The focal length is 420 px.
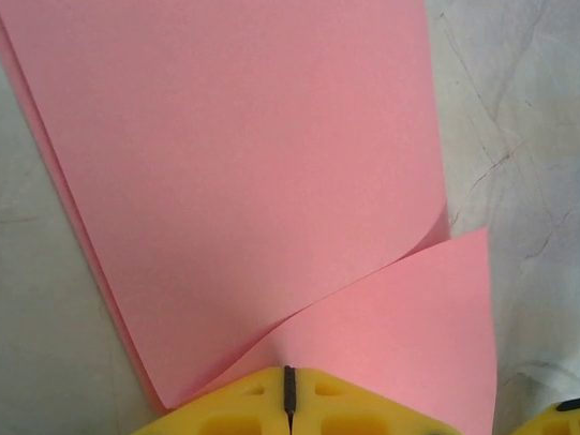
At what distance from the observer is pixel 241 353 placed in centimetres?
8.7

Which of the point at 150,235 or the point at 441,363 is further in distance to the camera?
the point at 441,363

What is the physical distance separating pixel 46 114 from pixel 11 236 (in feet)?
0.061

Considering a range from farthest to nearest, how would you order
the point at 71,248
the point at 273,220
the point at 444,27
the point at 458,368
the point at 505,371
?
the point at 505,371 > the point at 458,368 > the point at 444,27 > the point at 273,220 > the point at 71,248

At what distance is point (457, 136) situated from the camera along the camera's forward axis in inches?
5.06

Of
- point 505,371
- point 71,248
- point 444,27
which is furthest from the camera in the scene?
point 505,371

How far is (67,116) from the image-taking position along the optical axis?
63mm

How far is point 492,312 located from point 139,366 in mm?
130

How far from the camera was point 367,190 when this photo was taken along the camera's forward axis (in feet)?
0.348

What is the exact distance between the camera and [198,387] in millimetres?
81

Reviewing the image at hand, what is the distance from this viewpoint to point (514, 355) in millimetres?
171

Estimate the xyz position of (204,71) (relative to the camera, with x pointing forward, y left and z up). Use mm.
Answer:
(76, 15, 26)

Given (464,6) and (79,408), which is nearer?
(79,408)

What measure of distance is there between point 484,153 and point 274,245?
87mm

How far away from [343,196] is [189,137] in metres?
0.041

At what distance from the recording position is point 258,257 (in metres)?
0.088

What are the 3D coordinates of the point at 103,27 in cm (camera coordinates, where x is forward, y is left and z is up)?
(6.5, 2.9, 2.9)

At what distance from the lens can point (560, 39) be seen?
0.543 feet

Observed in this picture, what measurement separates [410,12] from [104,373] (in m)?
0.108

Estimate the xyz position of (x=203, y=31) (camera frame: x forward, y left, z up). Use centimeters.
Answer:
(7.6, 1.5, 3.3)

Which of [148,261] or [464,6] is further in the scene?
[464,6]

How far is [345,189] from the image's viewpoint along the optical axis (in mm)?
101
